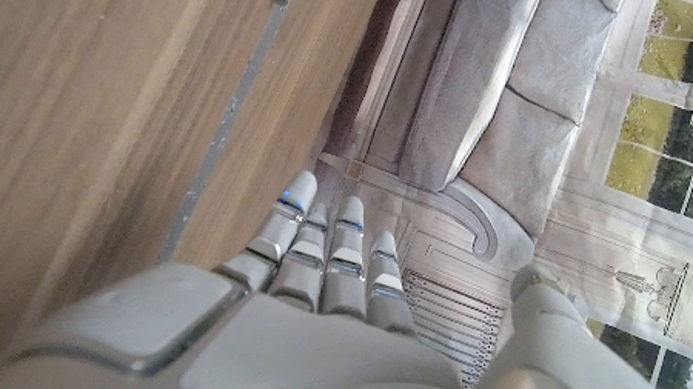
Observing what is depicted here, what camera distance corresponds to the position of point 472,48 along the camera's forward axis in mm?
527

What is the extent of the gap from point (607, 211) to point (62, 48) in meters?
0.620

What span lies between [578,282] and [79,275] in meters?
0.585

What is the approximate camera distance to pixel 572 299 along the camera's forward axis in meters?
0.484

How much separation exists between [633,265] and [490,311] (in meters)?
0.232

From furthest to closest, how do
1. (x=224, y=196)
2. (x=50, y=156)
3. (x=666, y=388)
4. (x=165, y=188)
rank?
(x=666, y=388), (x=224, y=196), (x=165, y=188), (x=50, y=156)

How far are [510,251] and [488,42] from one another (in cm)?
30.2

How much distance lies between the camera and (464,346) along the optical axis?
491mm

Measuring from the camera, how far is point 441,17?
542mm

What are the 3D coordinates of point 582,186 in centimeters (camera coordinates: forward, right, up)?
(50.8, 38.0, 1.2)

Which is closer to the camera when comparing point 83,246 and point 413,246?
point 83,246

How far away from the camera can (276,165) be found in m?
0.404

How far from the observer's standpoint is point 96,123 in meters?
0.159

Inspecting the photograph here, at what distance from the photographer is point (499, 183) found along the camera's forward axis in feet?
1.744

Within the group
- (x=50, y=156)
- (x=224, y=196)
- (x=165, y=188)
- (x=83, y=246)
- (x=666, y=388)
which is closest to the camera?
(x=50, y=156)

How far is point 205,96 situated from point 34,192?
10.1cm

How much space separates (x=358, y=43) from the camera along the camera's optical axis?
0.542 m

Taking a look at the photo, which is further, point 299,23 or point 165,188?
point 299,23

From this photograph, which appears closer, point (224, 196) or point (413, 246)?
point (224, 196)

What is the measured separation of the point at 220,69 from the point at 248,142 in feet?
0.280

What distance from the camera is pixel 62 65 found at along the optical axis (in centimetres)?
13.8

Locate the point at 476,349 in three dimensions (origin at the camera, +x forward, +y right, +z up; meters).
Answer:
(0.492, 0.204, -0.225)

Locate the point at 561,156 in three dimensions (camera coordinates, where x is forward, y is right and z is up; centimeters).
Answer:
(52.7, 35.2, 5.9)
